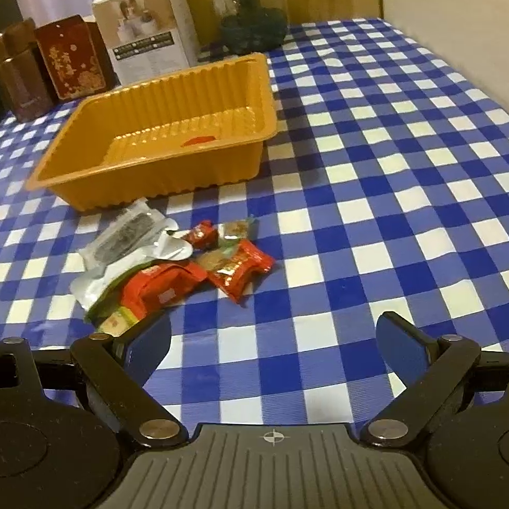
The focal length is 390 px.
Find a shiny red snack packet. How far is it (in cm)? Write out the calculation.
Pixel: (249, 261)
Edge pixels: (221, 290), (260, 249)
Span in pixels = sqrt((260 - 221)^2 + (290 - 249)^2) = 57 px
Real span: about 4.4 cm
Distance = focal length * real span / span in pixels = 390 * 4.4 / 57 = 30.1 cm
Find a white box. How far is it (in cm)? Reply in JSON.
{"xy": [145, 21], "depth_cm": 55.4}
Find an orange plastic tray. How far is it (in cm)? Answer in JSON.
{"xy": [197, 127], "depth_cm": 49.8}
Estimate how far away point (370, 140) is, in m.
0.416
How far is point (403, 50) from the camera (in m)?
0.590
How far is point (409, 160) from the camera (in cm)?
38.1
